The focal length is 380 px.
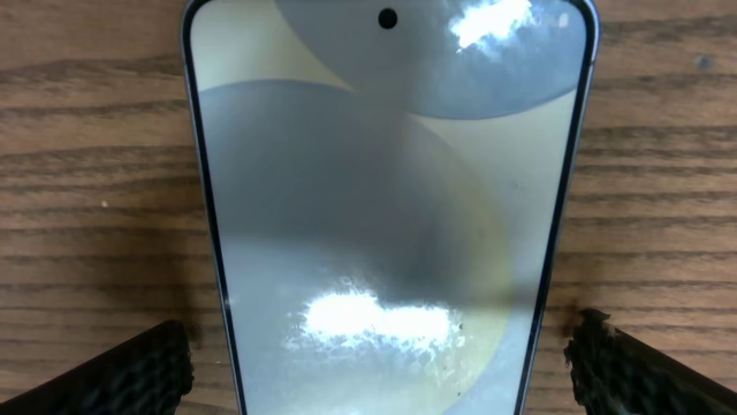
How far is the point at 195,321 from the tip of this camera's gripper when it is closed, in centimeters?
4.5

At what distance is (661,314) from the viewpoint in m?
0.098

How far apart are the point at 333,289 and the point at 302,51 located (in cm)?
5.2

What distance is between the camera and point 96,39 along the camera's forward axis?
0.074 metres

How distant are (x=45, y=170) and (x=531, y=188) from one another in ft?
0.353

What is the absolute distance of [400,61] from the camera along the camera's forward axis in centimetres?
7.2

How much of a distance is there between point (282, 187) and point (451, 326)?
0.053 m

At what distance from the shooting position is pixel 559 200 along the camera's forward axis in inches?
3.16

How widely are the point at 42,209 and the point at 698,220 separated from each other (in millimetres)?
156

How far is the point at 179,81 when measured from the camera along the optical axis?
0.077 metres

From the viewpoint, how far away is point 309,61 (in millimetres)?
72

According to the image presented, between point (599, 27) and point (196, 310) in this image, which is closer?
point (599, 27)

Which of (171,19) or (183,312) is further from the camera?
(183,312)

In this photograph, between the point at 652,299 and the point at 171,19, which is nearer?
the point at 171,19

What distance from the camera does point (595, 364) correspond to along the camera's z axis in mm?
87

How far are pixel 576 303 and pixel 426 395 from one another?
0.151ft

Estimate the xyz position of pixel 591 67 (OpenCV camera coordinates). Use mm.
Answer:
(43, -27, 72)

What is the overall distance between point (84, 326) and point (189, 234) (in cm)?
4.3

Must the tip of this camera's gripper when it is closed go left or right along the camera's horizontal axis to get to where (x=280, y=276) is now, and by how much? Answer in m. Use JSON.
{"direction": "left", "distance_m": 0.020}

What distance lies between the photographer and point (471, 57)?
2.76 inches

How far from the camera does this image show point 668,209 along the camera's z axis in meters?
0.087

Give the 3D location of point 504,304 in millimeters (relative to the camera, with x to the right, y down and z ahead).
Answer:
(32, 23, 90)

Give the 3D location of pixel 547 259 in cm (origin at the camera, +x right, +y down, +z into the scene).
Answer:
(4.1, 1.2, 8.6)

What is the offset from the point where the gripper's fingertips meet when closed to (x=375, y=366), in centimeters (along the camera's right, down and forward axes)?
(0.3, 0.7, 0.1)
